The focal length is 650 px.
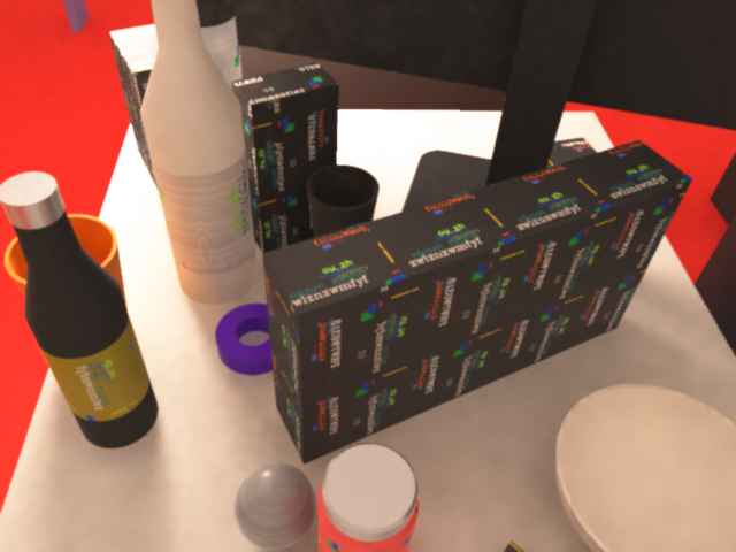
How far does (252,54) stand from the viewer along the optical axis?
105.8 centimetres

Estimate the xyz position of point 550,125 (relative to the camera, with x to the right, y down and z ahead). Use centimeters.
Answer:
(17.2, -14.1, 60.9)

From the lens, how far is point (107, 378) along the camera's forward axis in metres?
0.444

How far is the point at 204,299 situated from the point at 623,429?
382 mm

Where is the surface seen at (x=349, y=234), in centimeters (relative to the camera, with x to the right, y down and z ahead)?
(-1.2, -2.8, 42.4)

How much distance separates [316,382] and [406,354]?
7.1 cm

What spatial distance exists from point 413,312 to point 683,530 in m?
0.264

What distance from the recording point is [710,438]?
0.495 meters

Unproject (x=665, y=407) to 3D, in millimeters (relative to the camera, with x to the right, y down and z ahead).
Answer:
(233, 103, 507)

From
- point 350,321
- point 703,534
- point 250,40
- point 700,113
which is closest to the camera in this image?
point 350,321

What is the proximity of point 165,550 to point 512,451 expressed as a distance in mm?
271

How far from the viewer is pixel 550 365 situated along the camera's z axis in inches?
22.87

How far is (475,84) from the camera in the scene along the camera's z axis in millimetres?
627

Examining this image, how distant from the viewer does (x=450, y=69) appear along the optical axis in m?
0.623

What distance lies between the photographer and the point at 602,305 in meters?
0.564

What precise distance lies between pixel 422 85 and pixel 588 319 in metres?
0.670

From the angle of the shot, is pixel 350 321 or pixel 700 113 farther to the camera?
pixel 700 113

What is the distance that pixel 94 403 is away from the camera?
1.498ft

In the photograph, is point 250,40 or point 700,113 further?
point 250,40

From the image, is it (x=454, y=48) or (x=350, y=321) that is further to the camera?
(x=454, y=48)

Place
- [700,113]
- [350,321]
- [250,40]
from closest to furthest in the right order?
[350,321], [700,113], [250,40]

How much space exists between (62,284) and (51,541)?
19.3 cm

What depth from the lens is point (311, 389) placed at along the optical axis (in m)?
0.433
